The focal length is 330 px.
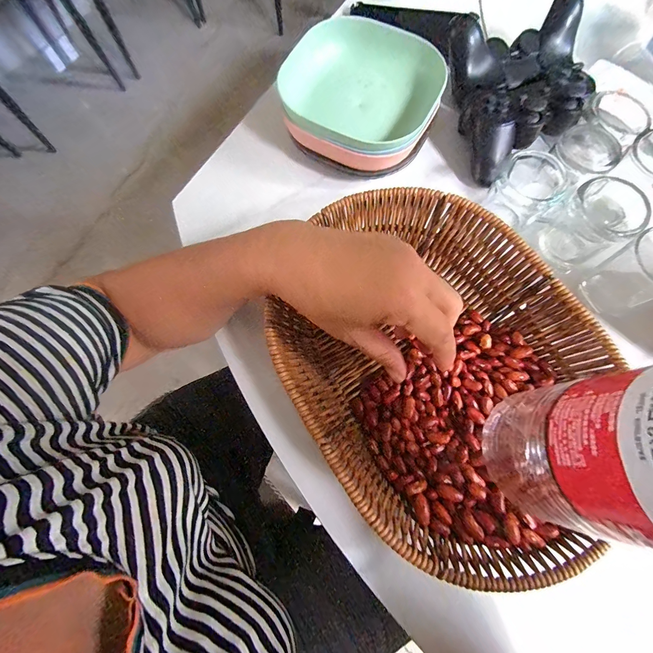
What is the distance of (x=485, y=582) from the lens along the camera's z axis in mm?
178

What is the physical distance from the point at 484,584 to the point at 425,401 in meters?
0.111

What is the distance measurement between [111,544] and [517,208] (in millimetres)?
426

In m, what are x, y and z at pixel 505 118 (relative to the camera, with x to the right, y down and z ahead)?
(0.169, -0.196, 0.308)

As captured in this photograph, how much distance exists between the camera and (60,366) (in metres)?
0.225

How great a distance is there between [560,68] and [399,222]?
25.9cm

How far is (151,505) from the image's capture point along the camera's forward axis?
0.785 ft

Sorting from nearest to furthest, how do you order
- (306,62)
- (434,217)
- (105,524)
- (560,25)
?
(105,524) → (434,217) → (306,62) → (560,25)

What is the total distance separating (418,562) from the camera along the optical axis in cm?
18.0

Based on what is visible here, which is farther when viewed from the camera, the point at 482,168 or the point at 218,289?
the point at 482,168

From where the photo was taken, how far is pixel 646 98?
1.137 feet

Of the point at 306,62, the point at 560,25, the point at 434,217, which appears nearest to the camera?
the point at 434,217

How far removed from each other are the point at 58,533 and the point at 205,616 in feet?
0.374

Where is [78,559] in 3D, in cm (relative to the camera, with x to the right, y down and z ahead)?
(-14.2, 13.4, 18.7)

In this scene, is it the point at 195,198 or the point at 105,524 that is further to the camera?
the point at 195,198

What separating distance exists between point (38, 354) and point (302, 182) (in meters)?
0.267

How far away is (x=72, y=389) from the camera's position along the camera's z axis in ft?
0.764

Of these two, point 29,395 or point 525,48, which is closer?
point 29,395

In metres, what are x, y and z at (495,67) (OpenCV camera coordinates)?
(0.174, -0.266, 0.335)

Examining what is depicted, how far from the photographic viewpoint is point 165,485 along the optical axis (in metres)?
0.254

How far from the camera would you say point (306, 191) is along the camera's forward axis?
1.123ft

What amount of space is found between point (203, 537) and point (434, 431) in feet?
0.701

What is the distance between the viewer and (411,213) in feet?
0.888
